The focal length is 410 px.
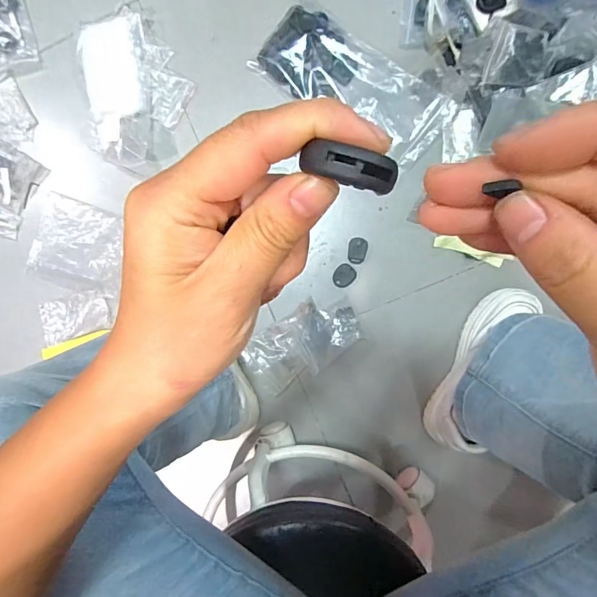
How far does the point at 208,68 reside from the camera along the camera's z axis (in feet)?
2.157

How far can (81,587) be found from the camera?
0.737 ft

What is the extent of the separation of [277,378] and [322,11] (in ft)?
1.831

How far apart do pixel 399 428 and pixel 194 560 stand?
0.424 m

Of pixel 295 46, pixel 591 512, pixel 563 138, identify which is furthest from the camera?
pixel 295 46

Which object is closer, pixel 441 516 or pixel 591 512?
pixel 591 512

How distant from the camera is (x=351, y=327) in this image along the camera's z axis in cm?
63.6

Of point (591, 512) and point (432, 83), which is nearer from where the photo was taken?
point (591, 512)

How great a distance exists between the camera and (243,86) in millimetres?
652

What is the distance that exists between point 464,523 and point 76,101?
91.8 centimetres

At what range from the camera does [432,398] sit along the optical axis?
638 millimetres

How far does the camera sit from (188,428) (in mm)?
401

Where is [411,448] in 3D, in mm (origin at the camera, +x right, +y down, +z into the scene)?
(178, 244, 649)

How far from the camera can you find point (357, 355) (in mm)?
643

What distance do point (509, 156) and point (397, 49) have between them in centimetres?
61.3

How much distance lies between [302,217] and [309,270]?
51.9cm

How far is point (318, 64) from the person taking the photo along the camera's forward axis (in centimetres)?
62.7

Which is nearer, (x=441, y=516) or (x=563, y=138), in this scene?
(x=563, y=138)

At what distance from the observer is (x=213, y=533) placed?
1.106ft

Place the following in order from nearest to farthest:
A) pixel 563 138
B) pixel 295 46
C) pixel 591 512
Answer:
1. pixel 563 138
2. pixel 591 512
3. pixel 295 46

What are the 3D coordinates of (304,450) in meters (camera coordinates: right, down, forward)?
(0.006, 0.217, 0.562)

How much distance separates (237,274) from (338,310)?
51.8 centimetres

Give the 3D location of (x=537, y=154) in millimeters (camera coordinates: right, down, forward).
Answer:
(63, -37, 114)
